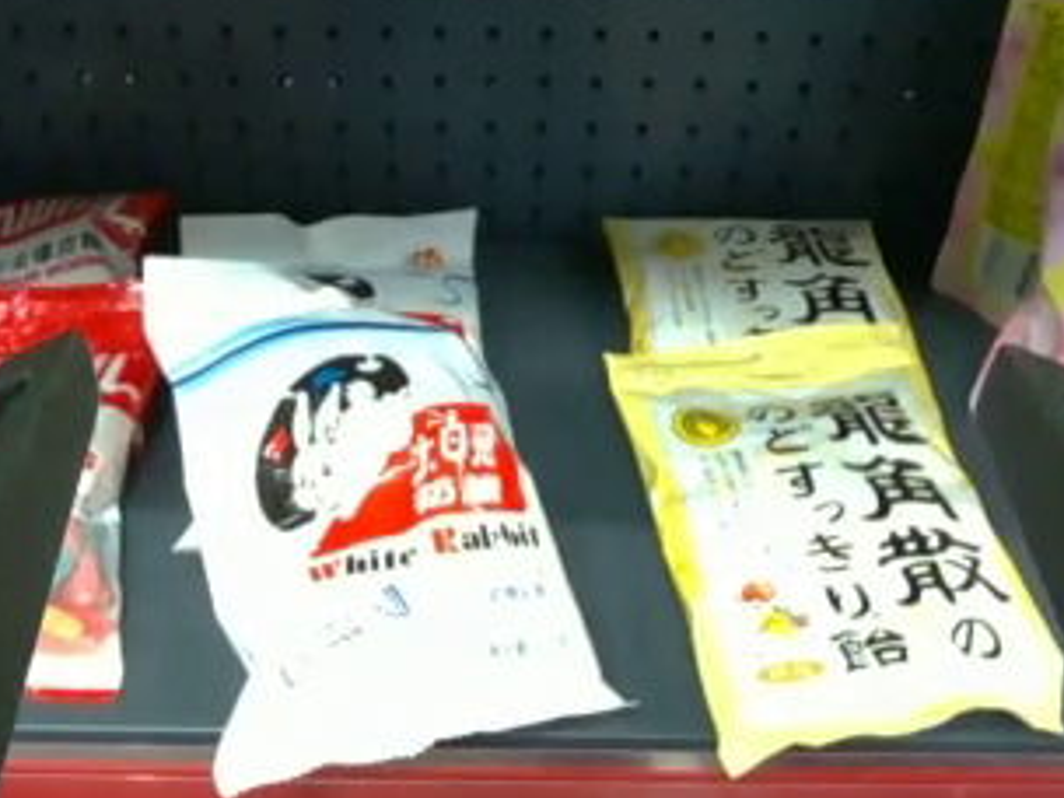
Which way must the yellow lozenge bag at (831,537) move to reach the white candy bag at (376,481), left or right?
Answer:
Left.
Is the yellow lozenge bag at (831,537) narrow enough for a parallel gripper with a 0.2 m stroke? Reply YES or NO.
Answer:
YES.
